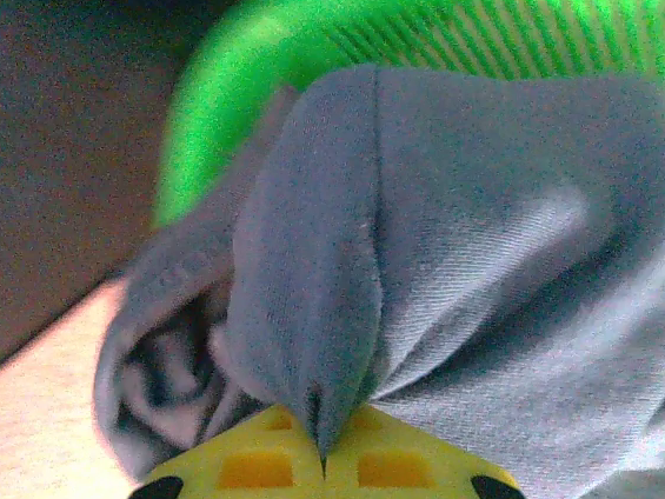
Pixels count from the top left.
### Estimate how far from the lens the spot at pixel (58, 137) is. I need it in mm.
~223 millimeters

### How far away from the viewer does the spot at pixel (363, 300) sit, in mm?
~81 millimeters

### How far is the spot at pixel (313, 8) from where the picture was taken, in mm?
~198 millimeters

### Distance from camera to the spot at pixel (383, 54): does it exceed 110 millimeters? (Y/N)
Y

